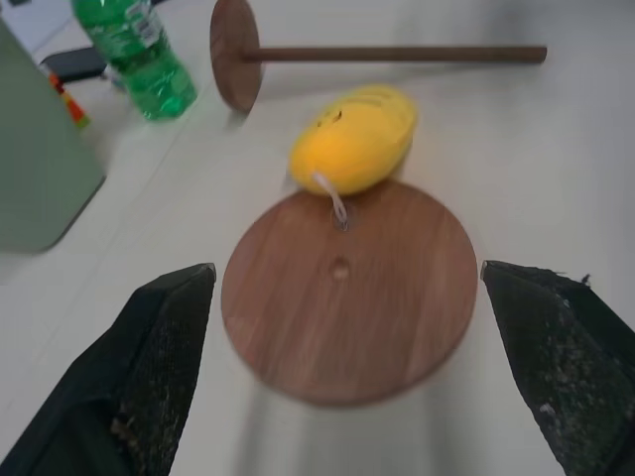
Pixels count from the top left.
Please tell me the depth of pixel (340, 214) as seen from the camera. 23.2 centimeters from the camera.
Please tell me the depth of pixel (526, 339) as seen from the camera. 8.3 centimeters from the camera.
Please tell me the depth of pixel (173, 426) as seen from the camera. 7.4 centimeters from the camera.
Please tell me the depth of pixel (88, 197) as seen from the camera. 34.6 centimeters from the camera.
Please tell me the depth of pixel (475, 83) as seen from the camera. 30.6 centimeters from the camera.
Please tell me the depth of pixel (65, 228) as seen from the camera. 33.2 centimeters from the camera.
